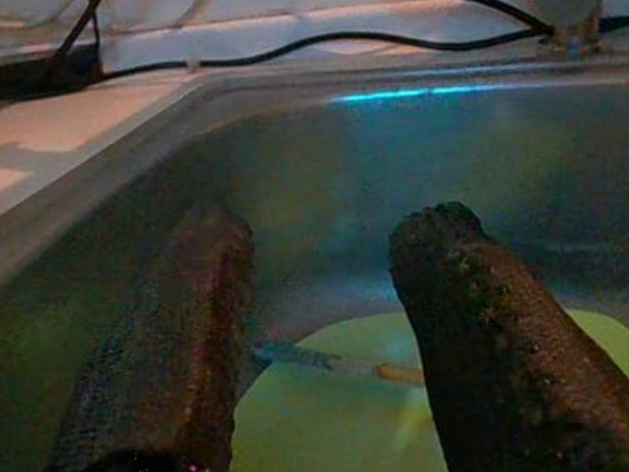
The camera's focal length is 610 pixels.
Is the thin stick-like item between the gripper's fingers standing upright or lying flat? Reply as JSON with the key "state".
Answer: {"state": "lying flat"}
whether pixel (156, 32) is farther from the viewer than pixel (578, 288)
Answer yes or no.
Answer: yes
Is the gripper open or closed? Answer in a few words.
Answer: It is open.
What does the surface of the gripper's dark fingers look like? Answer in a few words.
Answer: rough and bumpy
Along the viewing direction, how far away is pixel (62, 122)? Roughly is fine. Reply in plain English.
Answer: 17 inches.
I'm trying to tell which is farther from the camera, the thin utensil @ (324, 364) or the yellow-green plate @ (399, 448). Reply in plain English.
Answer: The thin utensil.
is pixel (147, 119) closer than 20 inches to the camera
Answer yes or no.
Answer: yes
